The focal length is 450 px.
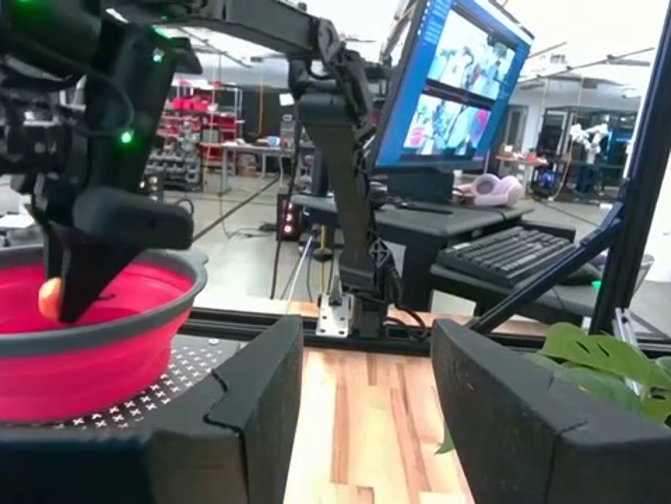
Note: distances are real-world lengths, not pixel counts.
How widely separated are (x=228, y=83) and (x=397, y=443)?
499.4cm

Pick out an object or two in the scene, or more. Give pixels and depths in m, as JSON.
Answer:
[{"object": "fruit", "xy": [49, 297], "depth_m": 0.315}, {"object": "bowl", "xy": [30, 350], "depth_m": 0.239}]

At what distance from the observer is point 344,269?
0.676 metres

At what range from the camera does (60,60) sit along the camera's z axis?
0.266 metres

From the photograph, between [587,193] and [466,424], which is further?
[587,193]

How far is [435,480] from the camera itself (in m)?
0.457

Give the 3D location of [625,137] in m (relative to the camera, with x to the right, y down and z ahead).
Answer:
(3.098, -1.218, 4.868)

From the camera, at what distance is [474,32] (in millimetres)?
1048

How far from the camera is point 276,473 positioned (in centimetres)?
7.8

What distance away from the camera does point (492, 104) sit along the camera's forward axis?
51.78 inches

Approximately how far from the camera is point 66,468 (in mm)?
35

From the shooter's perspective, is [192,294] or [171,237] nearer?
[171,237]

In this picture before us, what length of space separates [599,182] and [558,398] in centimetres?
573.2

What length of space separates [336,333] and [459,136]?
0.750m

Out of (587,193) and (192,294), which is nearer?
(192,294)

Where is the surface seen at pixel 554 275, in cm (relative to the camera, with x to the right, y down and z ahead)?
(32.3, 3.4, 67.3)

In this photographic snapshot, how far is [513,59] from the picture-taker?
1.296 meters

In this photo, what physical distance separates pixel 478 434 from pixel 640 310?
3.886m
